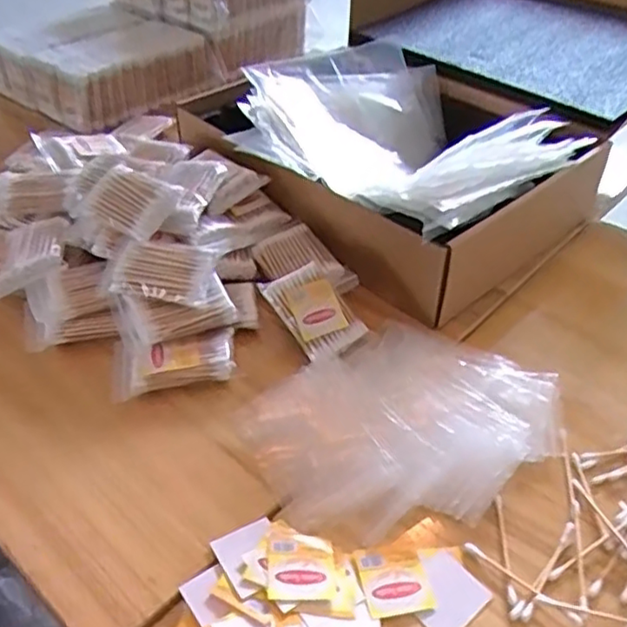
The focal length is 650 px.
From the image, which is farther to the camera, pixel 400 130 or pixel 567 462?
pixel 400 130

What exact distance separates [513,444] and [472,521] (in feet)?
0.193

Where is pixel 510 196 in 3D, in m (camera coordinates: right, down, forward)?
(0.163, -0.097, 0.535)

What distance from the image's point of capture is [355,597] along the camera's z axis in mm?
368

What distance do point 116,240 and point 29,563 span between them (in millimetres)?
260

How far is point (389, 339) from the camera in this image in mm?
524

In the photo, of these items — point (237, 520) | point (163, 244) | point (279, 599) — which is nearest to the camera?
point (279, 599)

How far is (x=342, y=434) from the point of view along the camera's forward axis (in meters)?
0.440

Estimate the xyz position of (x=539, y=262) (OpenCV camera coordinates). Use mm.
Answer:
(215, -48, 615)

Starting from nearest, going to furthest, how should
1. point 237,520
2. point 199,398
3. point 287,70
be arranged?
point 237,520
point 199,398
point 287,70

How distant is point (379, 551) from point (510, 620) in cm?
8.1

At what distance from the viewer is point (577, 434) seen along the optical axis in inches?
18.03

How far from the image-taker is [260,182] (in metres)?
0.605

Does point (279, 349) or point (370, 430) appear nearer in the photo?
point (370, 430)

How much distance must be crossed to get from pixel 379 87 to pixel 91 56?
0.392m

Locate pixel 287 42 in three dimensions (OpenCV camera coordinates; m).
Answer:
(-0.040, -0.420, 1.005)

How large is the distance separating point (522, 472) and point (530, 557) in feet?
0.195

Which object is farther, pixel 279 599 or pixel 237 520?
pixel 237 520

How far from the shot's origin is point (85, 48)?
2.648 ft

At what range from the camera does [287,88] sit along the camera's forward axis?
663 mm

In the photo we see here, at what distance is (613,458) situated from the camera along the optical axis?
1.462 feet

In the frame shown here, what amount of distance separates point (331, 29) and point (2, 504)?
35.28 inches

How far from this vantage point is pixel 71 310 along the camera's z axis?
0.521 metres
